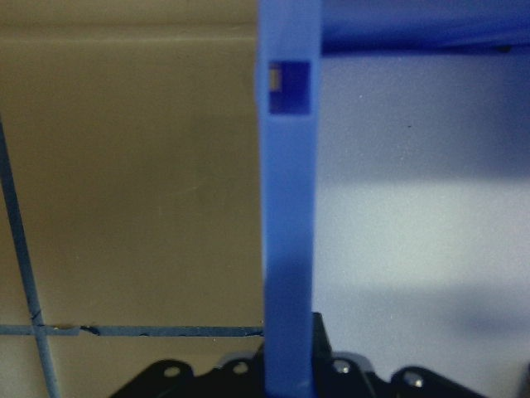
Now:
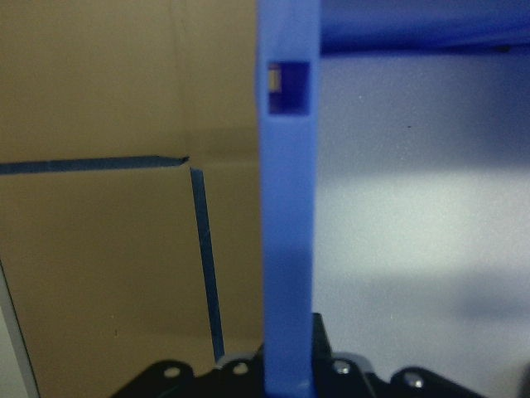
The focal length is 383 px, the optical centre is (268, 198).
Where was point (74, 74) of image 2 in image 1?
out of view
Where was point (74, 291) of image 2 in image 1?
out of view
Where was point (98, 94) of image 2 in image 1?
out of view
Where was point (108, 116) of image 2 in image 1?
out of view
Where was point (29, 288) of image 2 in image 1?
out of view
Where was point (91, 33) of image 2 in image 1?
out of view
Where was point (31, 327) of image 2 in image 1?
out of view
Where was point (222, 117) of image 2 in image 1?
out of view
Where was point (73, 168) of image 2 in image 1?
out of view
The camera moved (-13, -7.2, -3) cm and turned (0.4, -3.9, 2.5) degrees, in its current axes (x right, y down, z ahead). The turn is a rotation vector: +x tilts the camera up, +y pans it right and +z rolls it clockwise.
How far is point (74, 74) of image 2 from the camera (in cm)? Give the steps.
Same point in image 1: out of view, so can't triangulate
Depth by eye ~ 29.6 cm
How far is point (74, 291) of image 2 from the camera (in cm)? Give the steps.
Same point in image 1: out of view, so can't triangulate
Depth by eye ~ 35.0 cm
